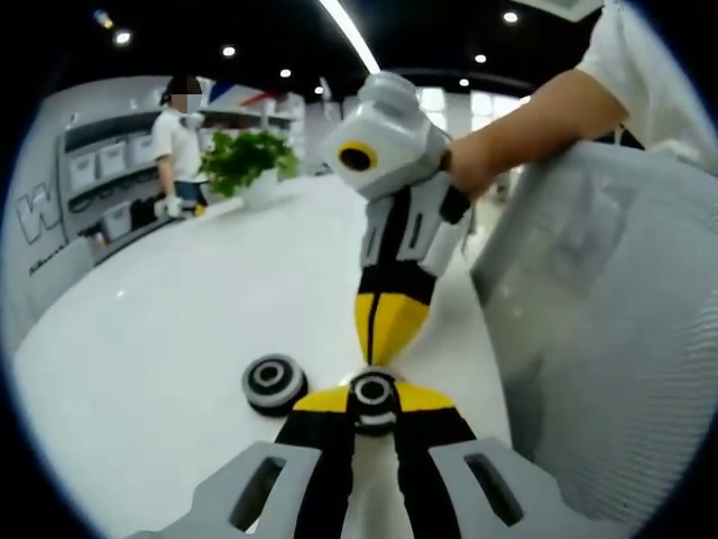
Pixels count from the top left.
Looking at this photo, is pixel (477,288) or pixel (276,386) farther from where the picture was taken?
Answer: pixel (477,288)
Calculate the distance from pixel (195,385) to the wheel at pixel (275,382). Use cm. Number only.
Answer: 8.3
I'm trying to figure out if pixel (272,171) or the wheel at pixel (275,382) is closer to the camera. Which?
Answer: wheel at pixel (275,382)
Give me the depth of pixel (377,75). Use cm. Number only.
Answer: 11.6
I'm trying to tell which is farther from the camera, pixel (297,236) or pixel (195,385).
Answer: pixel (297,236)
